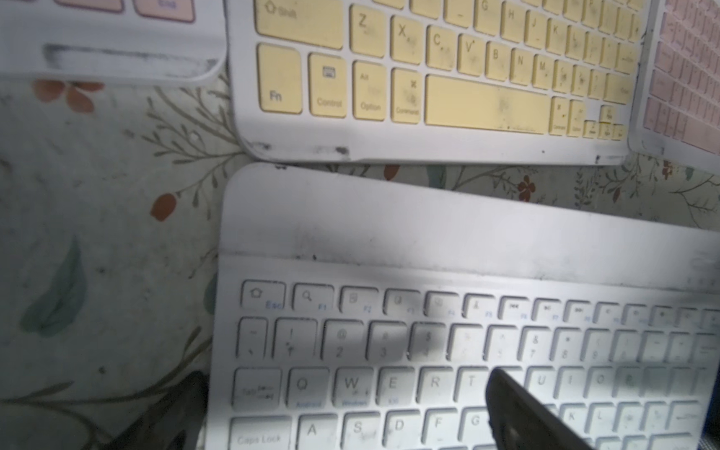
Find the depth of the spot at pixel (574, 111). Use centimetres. 17 cm
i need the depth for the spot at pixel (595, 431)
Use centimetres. 14 cm
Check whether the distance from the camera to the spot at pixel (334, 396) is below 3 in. nope
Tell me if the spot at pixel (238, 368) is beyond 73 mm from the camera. yep
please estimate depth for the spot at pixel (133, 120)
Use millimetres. 76 mm
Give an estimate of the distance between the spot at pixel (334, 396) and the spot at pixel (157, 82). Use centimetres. 11 cm
